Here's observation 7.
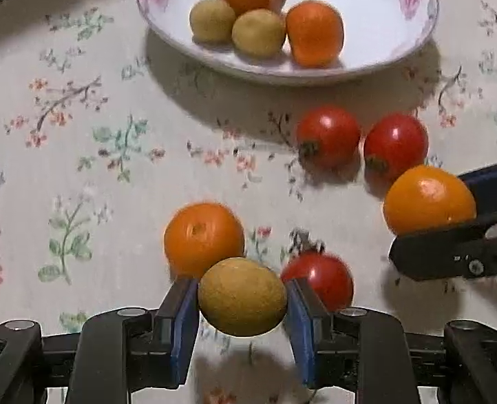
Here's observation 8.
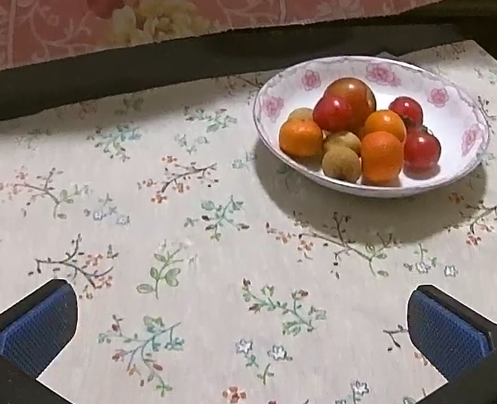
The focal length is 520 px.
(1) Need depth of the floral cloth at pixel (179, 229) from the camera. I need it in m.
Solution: 0.338 metres
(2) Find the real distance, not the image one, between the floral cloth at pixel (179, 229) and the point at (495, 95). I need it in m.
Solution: 0.330 metres
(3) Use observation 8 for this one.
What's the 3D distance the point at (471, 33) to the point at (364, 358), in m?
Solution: 0.403 metres
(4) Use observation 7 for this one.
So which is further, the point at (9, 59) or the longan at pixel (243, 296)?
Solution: the point at (9, 59)
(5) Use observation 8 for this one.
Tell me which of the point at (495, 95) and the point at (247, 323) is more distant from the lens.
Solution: the point at (495, 95)
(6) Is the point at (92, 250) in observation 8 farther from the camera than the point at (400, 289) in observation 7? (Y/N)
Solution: Y
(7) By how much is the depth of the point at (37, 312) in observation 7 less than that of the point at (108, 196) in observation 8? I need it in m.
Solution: 0.168 metres
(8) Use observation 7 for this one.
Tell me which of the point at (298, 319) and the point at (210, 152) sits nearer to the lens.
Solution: the point at (298, 319)
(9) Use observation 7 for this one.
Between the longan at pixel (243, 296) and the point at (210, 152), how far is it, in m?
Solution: 0.115 metres
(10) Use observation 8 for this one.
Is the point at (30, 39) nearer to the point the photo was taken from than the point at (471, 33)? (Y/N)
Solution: Y
